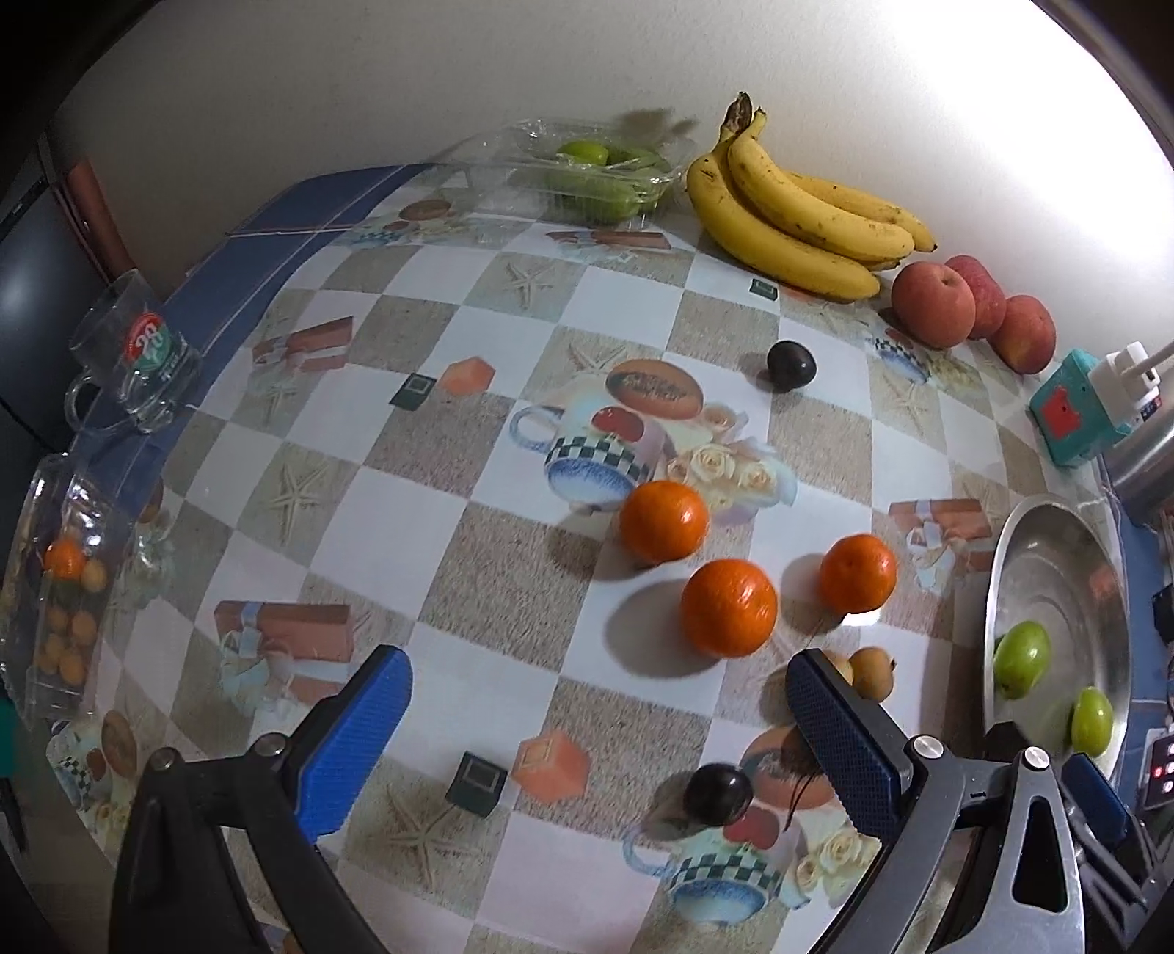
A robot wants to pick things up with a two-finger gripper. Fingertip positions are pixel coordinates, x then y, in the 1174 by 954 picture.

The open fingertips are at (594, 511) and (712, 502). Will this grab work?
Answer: Yes

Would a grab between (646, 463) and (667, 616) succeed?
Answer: No

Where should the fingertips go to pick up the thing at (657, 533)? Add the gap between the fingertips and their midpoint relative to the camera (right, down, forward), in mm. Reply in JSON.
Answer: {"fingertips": [[590, 556], [723, 509]], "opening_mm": 65, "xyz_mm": [28, 7, 196]}

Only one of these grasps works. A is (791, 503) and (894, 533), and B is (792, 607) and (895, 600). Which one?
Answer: B

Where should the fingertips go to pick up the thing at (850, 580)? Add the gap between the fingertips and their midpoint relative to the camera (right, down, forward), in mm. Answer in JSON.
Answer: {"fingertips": [[818, 528], [869, 636]], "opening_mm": 58, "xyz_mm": [118, 30, 188]}

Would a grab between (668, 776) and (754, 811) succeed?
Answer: Yes

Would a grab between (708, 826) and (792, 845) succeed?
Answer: No

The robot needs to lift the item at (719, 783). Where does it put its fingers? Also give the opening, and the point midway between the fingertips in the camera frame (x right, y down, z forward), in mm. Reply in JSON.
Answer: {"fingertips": [[677, 839], [748, 746]], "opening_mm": 49, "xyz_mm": [48, 112, 154]}

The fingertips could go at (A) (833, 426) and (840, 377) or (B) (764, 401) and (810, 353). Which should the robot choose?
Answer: B

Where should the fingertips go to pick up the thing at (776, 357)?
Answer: [[752, 390], [821, 365]]

